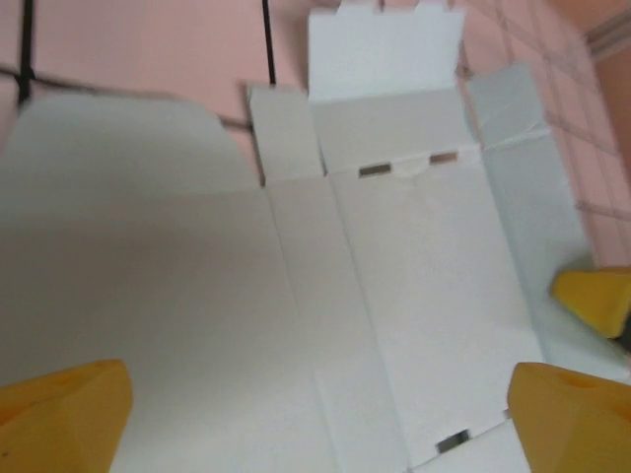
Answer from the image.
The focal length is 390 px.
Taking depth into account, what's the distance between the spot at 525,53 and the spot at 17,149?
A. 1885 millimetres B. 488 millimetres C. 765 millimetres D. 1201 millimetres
B
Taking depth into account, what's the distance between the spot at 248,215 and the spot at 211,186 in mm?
20 millimetres
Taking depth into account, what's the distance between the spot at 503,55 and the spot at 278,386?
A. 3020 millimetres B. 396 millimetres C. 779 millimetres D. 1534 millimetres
B
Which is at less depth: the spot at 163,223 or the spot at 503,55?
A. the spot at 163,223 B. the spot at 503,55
A
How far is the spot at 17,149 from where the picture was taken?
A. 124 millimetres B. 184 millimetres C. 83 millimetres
A
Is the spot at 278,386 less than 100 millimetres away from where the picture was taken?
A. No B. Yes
A
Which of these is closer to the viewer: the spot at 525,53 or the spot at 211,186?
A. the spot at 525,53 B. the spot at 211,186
B
